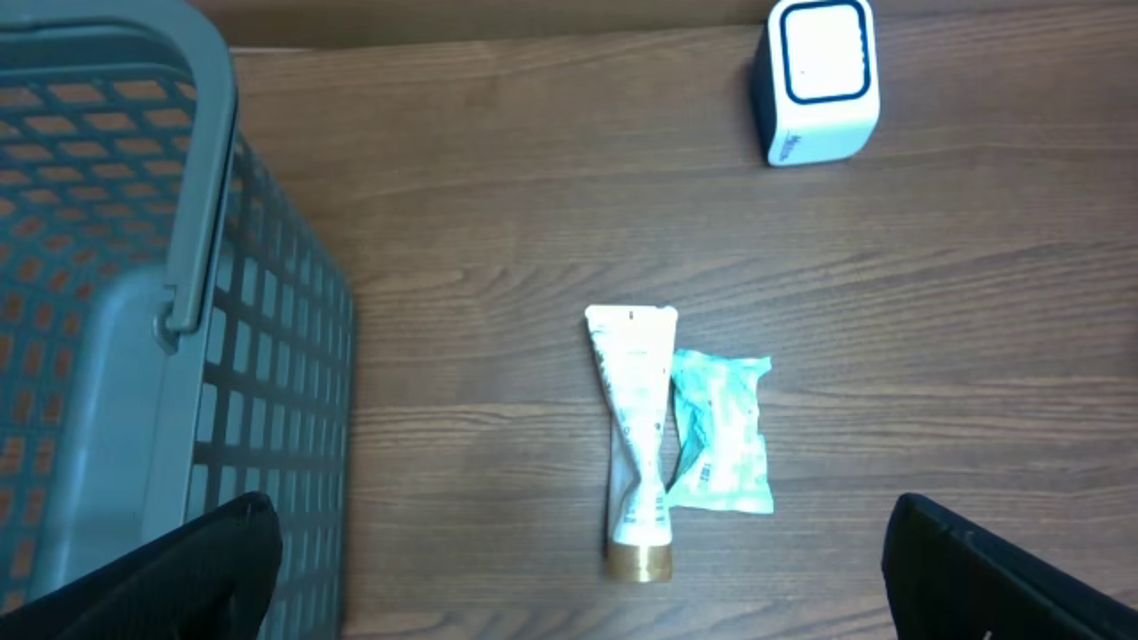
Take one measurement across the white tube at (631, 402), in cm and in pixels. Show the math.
Real span: about 20.9 cm
Endpoints: (631, 306), (631, 580)
Span in pixels = 580 - 306 = 274 px
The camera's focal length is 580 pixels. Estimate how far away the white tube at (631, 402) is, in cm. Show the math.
Distance from the camera = focal length * real span / span in pixels = 580 * 20.9 / 274 = 44.2 cm
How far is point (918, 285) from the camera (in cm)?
50.5
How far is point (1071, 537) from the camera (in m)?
0.446
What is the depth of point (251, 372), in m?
0.303
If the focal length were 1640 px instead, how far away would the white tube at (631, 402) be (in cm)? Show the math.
Distance from the camera = focal length * real span / span in pixels = 1640 * 20.9 / 274 = 125.1 cm
